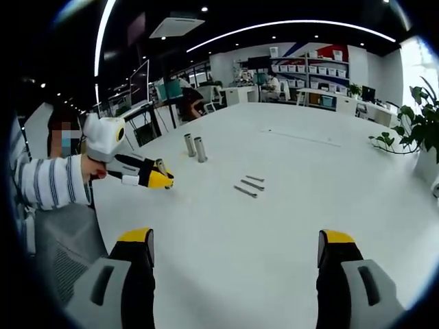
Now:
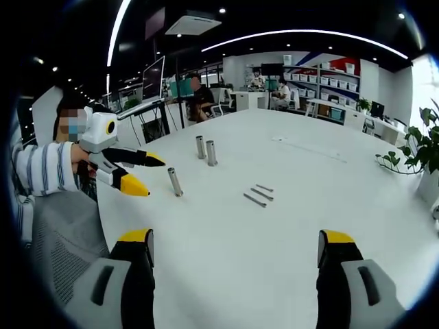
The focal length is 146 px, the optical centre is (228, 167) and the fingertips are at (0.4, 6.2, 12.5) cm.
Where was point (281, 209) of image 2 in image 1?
[272, 198]
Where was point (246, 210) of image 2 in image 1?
[238, 203]
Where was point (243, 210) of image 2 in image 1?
[234, 203]
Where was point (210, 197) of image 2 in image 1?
[202, 192]
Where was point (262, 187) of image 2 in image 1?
[252, 178]
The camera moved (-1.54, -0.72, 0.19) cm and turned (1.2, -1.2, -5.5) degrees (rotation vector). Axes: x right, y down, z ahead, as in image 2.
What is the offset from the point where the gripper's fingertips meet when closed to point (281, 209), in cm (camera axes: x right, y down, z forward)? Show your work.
Match in image 1: (272, 198)
Lens distortion: small
With the camera's turn undone = (272, 198) rotated by (-1.2, 1.2, 5.5) degrees = (272, 206)
Shift in x = 272 - 281 = -9 px, too small to triangulate
Depth ≈ 23.6 cm
Right of the camera ≈ 9.3 cm
Down from the camera ≈ 7.3 cm
Offset = (right, down, depth) - fingertips = (9.3, 7.3, 23.6) - (0.4, 6.2, 12.5) = (8.9, 1.1, 11.1) cm
Would the fingertips close on that exact spot? no
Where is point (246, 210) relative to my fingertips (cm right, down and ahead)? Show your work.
Match in image 1: (238, 203)
Lens distortion: small
With the camera's turn undone = (238, 203) rotated by (-1.2, 1.2, 5.5) degrees = (237, 207)
Shift in x = 237 - 246 = -9 px, too small to triangulate
Depth ≈ 24.1 cm
Right of the camera ≈ 3.1 cm
Down from the camera ≈ 7.4 cm
Offset = (right, down, depth) - fingertips = (3.1, 7.4, 24.1) - (0.4, 6.2, 12.5) = (2.7, 1.2, 11.6) cm
Would the fingertips close on that exact spot? no
